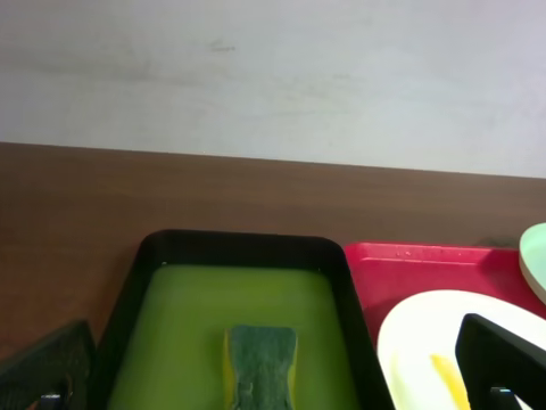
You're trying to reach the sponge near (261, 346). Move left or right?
left
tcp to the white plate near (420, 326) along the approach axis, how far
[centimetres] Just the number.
17.0
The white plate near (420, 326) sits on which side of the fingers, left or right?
right
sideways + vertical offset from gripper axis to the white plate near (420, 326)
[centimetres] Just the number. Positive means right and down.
(12.3, 16.2)
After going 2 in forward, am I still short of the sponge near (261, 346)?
yes
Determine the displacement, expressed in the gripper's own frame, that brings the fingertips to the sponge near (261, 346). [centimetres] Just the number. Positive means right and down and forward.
(-1.2, 13.1, 11.9)
